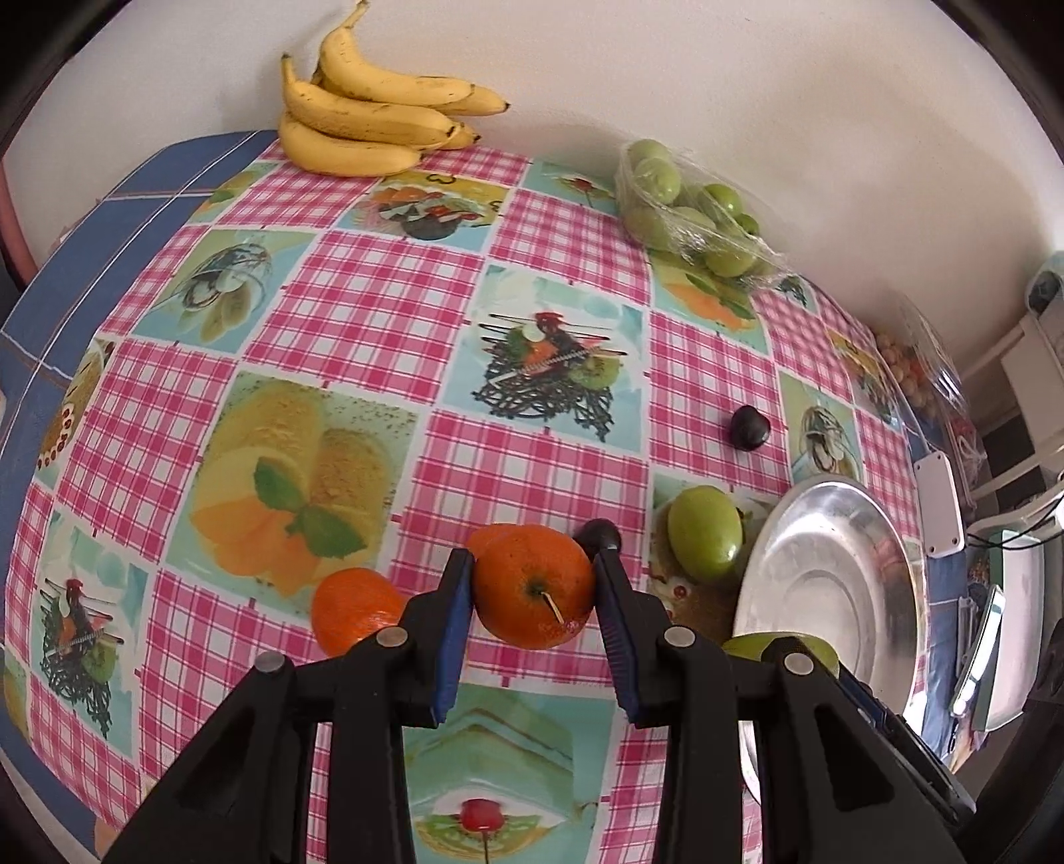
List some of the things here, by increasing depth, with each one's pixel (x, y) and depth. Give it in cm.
- dark purple fruit: [596, 535]; 18.0 cm
- green fruit: [705, 529]; 18.3 cm
- silver metal plate: [828, 563]; 23.2 cm
- dark purple fruit: [749, 429]; 23.4 cm
- green fruit: [595, 373]; 24.4 cm
- yellow banana bunch: [310, 149]; 24.9 cm
- green fruit: [658, 177]; 26.4 cm
- clear plastic bag: [667, 203]; 27.9 cm
- green fruit: [643, 149]; 28.0 cm
- green fruit: [645, 224]; 28.8 cm
- green fruit: [726, 196]; 28.9 cm
- green fruit: [689, 194]; 29.5 cm
- green fruit: [734, 262]; 30.3 cm

